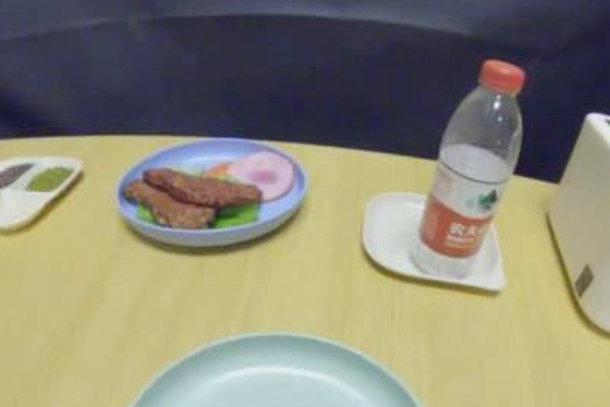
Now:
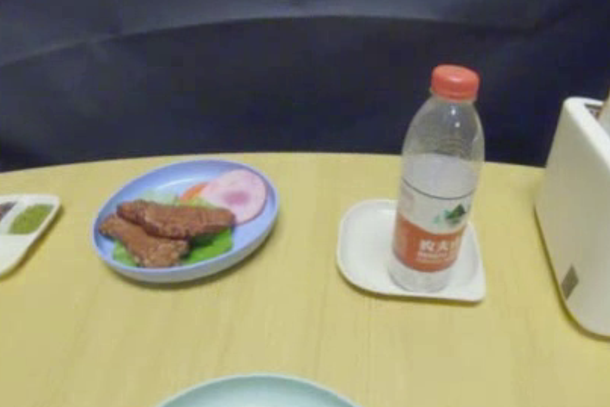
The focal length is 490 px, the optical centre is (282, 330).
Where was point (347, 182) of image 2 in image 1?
[370, 176]
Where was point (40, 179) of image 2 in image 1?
[60, 145]
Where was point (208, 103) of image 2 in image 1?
[236, 92]
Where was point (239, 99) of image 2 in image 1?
[268, 91]
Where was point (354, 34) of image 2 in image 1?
[389, 39]
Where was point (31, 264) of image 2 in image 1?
[47, 219]
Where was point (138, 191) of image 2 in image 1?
[165, 161]
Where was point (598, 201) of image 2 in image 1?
out of view
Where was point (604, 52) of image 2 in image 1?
out of view
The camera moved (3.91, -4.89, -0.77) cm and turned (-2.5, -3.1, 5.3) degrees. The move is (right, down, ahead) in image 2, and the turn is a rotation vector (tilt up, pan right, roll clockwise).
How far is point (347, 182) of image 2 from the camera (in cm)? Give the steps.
In image 1: (370, 176)
Lens distortion: too large to triangulate
Depth ≈ 55.8 cm
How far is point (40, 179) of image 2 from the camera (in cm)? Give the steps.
In image 1: (60, 145)
Lens distortion: too large to triangulate
Depth ≈ 63.1 cm
